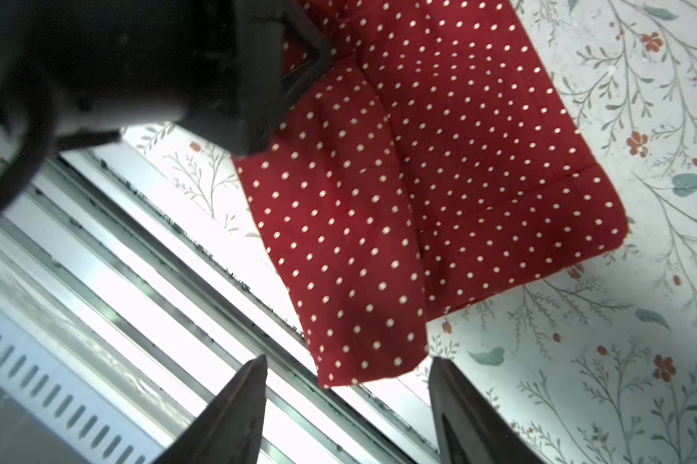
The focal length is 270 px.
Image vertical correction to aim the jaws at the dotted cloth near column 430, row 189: up
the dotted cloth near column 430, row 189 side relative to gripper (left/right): right
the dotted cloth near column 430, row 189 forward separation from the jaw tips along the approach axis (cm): 13.4
